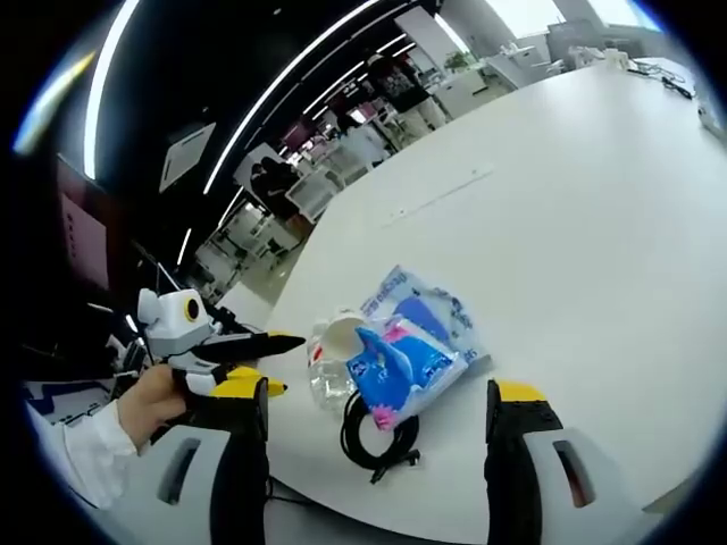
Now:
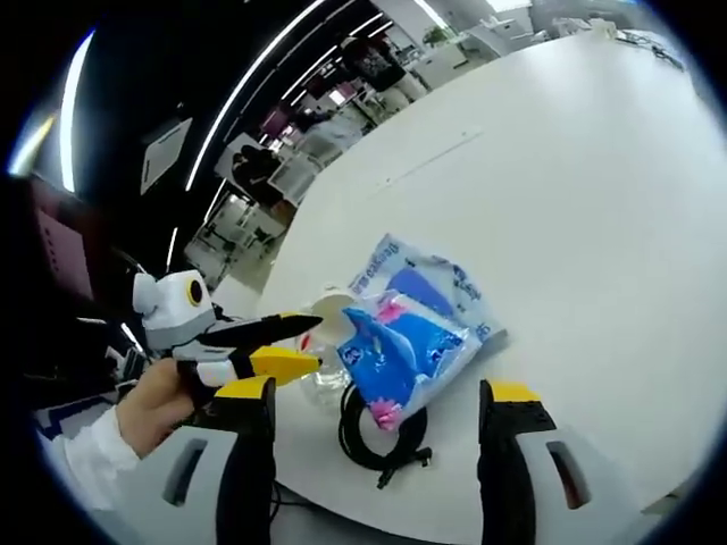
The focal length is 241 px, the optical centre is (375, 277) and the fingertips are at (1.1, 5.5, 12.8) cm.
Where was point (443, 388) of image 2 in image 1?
[434, 399]
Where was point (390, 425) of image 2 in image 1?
[387, 427]
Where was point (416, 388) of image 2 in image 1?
[410, 396]
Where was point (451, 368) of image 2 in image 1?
[440, 382]
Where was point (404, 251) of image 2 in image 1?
[412, 281]
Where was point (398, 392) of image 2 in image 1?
[395, 400]
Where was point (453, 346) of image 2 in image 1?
[444, 366]
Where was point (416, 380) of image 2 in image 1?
[410, 390]
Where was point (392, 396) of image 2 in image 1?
[390, 403]
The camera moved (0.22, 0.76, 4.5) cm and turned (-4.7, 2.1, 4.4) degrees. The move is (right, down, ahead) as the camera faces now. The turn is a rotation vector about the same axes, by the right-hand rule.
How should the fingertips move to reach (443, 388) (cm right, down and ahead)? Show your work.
Same point in image 1: (434, 399)
Lens distortion: too large to triangulate
Depth ≈ 19.8 cm
Right of the camera ≈ 6.3 cm
Down from the camera ≈ 10.2 cm
Offset = (right, down, depth) - fingertips = (6.3, 10.2, 19.8) - (1.1, 5.5, 12.8) = (5.2, 4.7, 7.0) cm
Between the fingers? no
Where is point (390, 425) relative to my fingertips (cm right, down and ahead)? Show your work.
Same point in image 1: (387, 427)
Lens distortion: too large to triangulate
Depth ≈ 16.1 cm
Right of the camera ≈ 1.2 cm
Down from the camera ≈ 11.5 cm
Offset = (right, down, depth) - fingertips = (1.2, 11.5, 16.1) - (1.1, 5.5, 12.8) = (0.1, 6.0, 3.3) cm
Between the fingers? no
